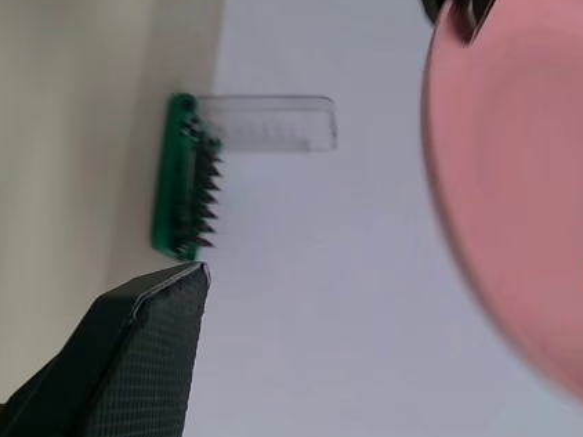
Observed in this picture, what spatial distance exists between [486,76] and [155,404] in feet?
0.603

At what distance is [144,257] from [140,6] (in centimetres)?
20.9

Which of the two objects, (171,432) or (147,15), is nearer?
(171,432)

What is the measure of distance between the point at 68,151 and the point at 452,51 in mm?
258

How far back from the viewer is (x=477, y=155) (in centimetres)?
20.1

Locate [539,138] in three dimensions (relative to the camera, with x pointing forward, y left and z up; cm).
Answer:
(22.1, -10.4, 3.4)

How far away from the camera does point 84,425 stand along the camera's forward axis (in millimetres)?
59

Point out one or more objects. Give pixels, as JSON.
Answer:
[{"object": "clear lid", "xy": [271, 125]}]

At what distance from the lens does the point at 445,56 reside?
18.9cm

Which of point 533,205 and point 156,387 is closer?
point 156,387

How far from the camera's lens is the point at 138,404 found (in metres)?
0.071

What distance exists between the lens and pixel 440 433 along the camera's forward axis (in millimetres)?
546

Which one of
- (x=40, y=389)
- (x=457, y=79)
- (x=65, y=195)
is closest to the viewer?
(x=40, y=389)

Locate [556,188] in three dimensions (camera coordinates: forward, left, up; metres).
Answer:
(0.219, -0.110, 0.013)

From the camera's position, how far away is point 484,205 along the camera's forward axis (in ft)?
0.645

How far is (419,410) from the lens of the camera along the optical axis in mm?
555

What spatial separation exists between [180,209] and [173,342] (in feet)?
1.483

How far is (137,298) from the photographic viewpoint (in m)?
0.076
